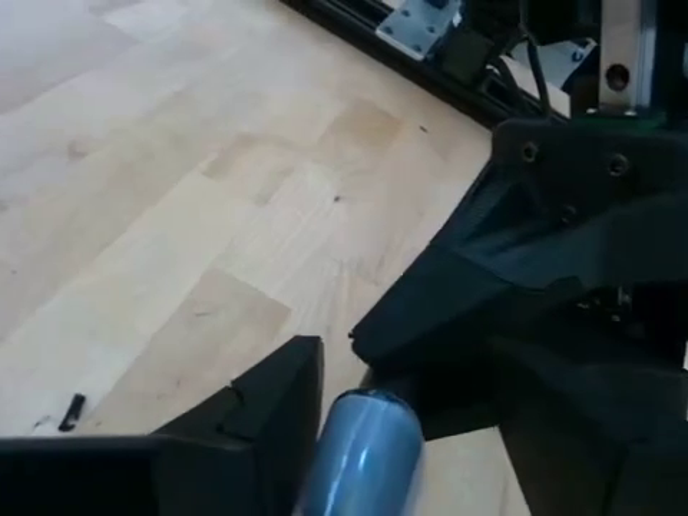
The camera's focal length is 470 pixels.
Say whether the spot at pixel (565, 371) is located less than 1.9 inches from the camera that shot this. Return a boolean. False
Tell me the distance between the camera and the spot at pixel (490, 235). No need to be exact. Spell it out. Five inches
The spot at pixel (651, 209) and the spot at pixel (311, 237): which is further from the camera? The spot at pixel (311, 237)
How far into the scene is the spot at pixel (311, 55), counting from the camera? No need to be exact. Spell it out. Sixteen inches
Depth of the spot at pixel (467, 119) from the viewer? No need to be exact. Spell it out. Seventeen inches
